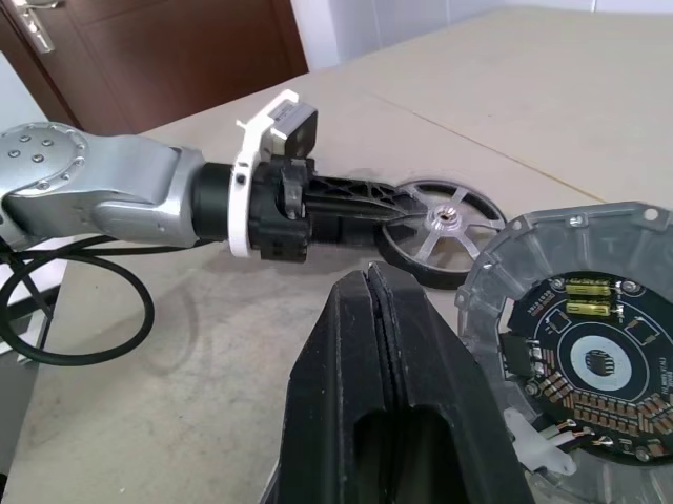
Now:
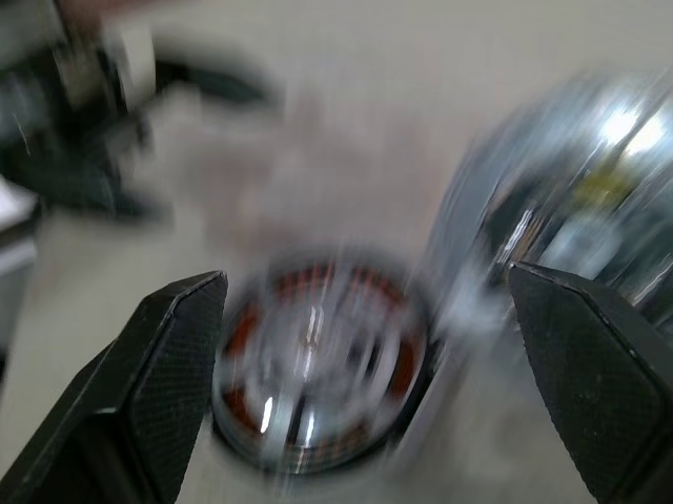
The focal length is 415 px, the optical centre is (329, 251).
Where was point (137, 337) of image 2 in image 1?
on the gripper
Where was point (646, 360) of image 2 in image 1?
on the gripper
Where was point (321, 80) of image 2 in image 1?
hidden
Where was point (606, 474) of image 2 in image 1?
on the gripper
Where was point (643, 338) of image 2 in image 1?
on the gripper
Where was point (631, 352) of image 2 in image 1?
on the gripper
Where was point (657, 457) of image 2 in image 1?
on the gripper
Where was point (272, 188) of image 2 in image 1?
[296, 316]
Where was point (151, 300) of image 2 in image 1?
on the gripper
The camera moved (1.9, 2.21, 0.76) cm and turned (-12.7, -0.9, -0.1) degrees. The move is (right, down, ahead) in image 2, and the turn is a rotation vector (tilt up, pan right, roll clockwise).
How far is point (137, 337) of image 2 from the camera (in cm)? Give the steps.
Same point in image 1: it moves with the camera, so can't triangulate
Depth by eye ≈ 6.6 cm
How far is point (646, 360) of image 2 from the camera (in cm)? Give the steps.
Same point in image 1: it moves with the camera, so can't triangulate
Depth by eye ≈ 5.9 cm
